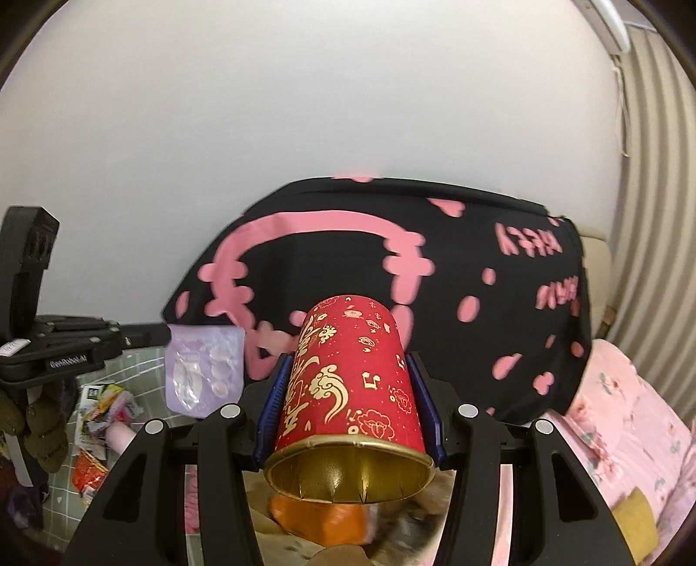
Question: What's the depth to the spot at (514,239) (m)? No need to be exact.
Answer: Roughly 0.46 m from the viewpoint.

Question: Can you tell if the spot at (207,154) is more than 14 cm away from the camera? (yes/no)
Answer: yes

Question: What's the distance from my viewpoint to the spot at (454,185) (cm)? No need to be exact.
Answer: I'd estimate 43 cm.

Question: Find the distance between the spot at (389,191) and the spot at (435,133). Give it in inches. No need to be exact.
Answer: They're about 6 in apart.

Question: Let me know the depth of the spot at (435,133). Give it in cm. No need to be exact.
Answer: The depth is 41 cm.

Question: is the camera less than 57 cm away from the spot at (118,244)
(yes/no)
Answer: yes

